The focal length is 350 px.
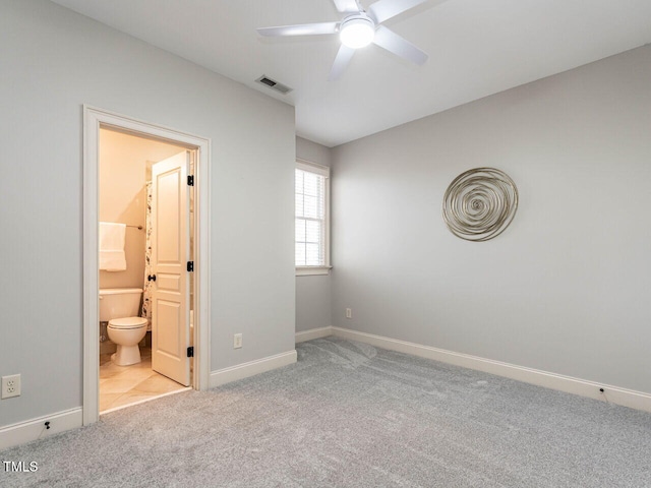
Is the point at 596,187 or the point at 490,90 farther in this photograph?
the point at 490,90

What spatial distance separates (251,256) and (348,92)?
1.80 meters

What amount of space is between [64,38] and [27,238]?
4.19 feet

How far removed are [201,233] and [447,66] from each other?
7.97 feet

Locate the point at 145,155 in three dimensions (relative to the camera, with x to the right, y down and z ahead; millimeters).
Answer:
(-2235, -1108, 4383)

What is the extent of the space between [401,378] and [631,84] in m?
2.95

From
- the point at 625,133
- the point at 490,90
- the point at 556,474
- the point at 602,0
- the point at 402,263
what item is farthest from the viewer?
the point at 402,263

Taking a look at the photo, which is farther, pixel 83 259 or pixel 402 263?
pixel 402 263

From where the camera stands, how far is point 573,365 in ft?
9.51

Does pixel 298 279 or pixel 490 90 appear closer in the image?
pixel 490 90

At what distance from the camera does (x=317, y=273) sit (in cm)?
469

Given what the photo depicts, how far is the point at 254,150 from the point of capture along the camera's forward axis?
330 cm

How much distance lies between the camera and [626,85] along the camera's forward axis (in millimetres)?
2676

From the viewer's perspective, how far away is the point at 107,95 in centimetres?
239

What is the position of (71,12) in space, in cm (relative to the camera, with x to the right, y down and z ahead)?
(-162, -148, 225)

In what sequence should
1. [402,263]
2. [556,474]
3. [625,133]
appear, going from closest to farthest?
[556,474], [625,133], [402,263]

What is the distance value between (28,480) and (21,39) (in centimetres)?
240

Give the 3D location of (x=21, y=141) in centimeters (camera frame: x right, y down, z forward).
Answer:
(-177, -60, 205)

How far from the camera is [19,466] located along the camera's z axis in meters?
1.82

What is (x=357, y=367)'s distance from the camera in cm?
347

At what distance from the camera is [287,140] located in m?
3.60

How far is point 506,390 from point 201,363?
8.26ft

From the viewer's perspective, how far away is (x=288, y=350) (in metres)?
3.57
